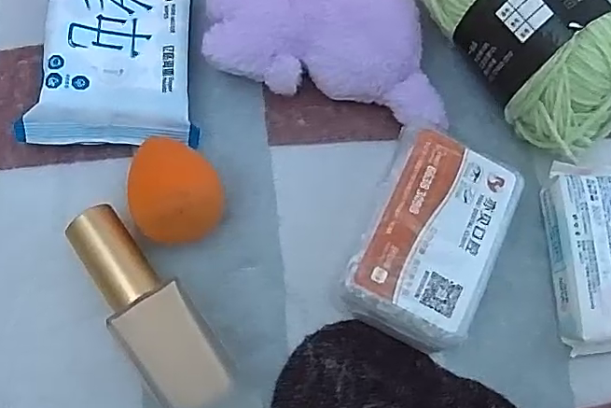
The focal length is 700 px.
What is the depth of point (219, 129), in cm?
32.3
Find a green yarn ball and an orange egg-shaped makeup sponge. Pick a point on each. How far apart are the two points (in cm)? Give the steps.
Green yarn ball: pixel (572, 103), depth ≈ 27.3 cm
Orange egg-shaped makeup sponge: pixel (173, 187), depth ≈ 28.5 cm
Offset in the image plane ≈ 17.9 cm
Depth offset = 28.5 - 27.3 = 1.2 cm
Distance = √(offset in the image plane² + depth offset²) = √(17.9² + 1.2²) = 17.9 cm
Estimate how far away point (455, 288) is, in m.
0.272
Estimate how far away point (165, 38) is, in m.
0.312
